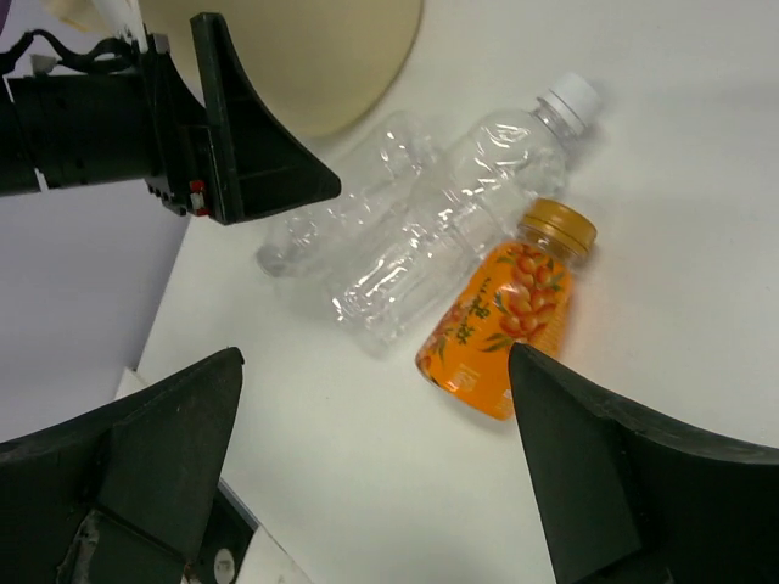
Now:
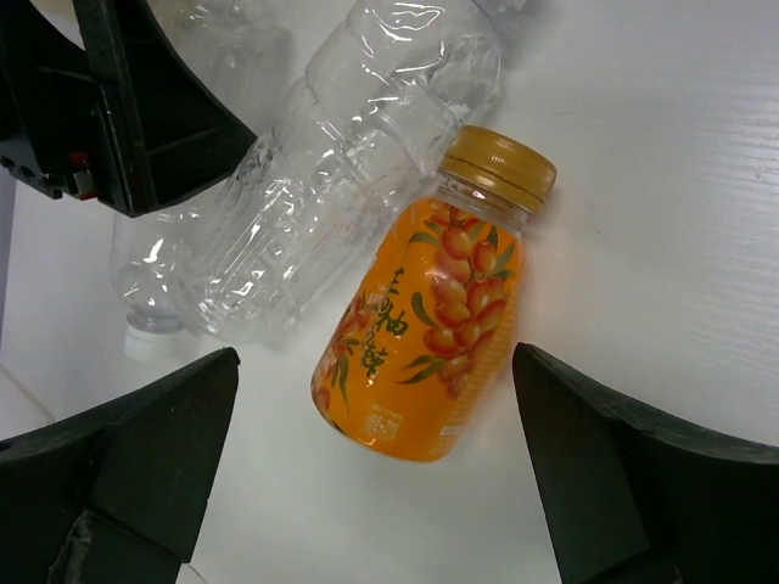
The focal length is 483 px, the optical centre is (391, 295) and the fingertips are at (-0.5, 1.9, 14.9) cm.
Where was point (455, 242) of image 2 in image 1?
[525, 264]
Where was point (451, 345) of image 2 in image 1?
[517, 329]
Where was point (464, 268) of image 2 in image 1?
[529, 279]
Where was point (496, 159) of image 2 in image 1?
[556, 218]
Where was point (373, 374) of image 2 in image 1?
[463, 342]
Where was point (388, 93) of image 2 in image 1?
[490, 176]
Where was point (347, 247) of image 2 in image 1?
[446, 280]
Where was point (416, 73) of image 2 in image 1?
[508, 168]
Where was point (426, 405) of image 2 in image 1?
[496, 369]
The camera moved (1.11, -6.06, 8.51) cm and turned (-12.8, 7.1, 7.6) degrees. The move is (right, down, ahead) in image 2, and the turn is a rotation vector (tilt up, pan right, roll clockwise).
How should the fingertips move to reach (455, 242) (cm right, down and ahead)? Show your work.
Match in image 1: (525, 264)
Lens distortion: small
Without the rotation = (525, 264) rotated by (12.8, -7.1, -7.6) degrees = (454, 141)
Shift in y = 141 - 242 = -101 px
Pixels from centre = 141 - 295 = -154 px
Depth = (focal length * move down - pixels from centre * move ahead) / shift = (483 * (-6.06) - (-154) * 8.51) / (-101) = (-2926.98 - (-1310.54)) / (-101) = -1616.44 / (-101) = 16.0 cm
Right of the camera = (x - centre x) * depth / focal length = (455 - 391) * 16.0 / 483 = 2.1 cm
Down from the camera = (y - centre y) * depth / focal length = (242 - 295) * 16.0 / 483 = -1.8 cm
From the fingertips = (right, down, depth) - fingertips = (2.1, -1.8, 16.0) - (-0.5, 1.9, 14.9) = (2.6, -3.7, 1.1) cm
Would the fingertips close on that exact spot? no
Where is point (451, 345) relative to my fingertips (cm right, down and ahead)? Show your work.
Match in image 1: (517, 329)
Lens distortion: small
Without the rotation = (517, 329) rotated by (12.8, -7.1, -7.6) degrees = (452, 208)
Shift in y = 208 - 345 = -137 px
Pixels from centre = 208 - 295 = -87 px
Depth = (focal length * move down - pixels from centre * move ahead) / shift = (483 * (-6.06) - (-87) * 8.51) / (-137) = (-2926.98 - (-740.37)) / (-137) = -2186.61 / (-137) = 16.0 cm
Right of the camera = (x - centre x) * depth / focal length = (451 - 391) * 16.0 / 483 = 2.0 cm
Down from the camera = (y - centre y) * depth / focal length = (345 - 295) * 16.0 / 483 = 1.7 cm
From the fingertips = (right, down, depth) - fingertips = (2.0, 1.7, 16.0) - (-0.5, 1.9, 14.9) = (2.5, -0.2, 1.1) cm
Would the fingertips close on that exact spot? maybe
